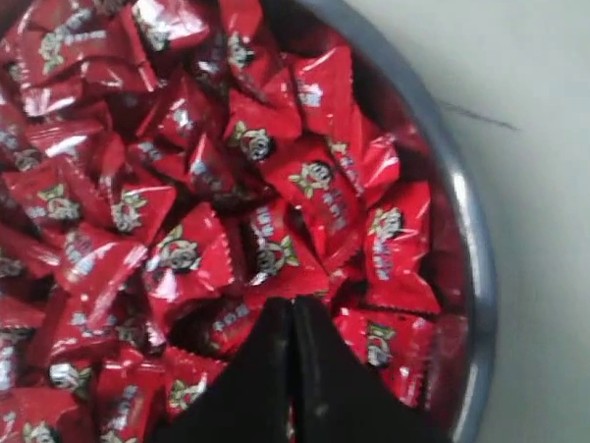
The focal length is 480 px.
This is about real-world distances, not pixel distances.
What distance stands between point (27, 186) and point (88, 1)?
0.07 meters

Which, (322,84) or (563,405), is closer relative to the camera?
(322,84)

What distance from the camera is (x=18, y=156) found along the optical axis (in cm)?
17.4

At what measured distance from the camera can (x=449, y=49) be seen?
0.577ft

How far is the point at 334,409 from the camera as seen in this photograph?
0.07 metres

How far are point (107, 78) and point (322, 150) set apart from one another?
0.247ft

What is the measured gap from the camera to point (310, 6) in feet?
0.47

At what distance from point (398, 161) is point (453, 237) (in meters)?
0.03

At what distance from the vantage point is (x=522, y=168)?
0.578 ft

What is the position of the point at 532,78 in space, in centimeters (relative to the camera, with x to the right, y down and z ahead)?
(8.6, -5.2, 17.4)

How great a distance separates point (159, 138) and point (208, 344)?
7.4cm

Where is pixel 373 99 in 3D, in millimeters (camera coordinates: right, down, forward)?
(25, -39, 154)

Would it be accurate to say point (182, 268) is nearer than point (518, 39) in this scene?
Yes

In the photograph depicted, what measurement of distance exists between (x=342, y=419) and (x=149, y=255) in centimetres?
10.1

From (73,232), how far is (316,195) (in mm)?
82

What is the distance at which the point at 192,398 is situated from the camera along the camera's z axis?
0.547ft

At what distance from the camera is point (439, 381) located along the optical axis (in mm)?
156

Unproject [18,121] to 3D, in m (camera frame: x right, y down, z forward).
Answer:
(-0.098, -0.035, 0.171)

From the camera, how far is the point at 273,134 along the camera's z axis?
16.8 cm

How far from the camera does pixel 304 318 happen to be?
0.336 feet
